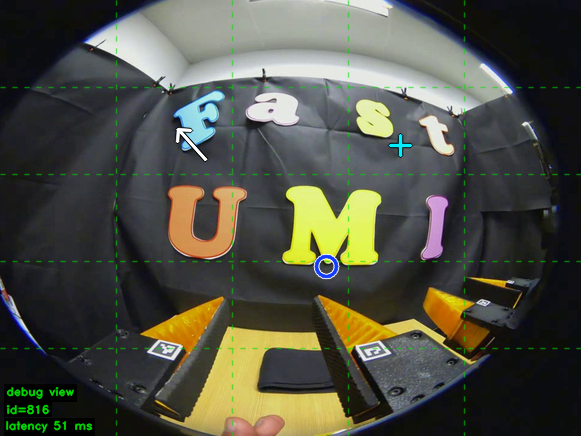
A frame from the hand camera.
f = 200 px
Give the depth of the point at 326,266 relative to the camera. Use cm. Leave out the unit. 59.0
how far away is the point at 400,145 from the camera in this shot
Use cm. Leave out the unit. 61.0
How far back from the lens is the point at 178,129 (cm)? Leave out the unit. 57.9
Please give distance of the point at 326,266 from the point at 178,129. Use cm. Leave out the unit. 77.6
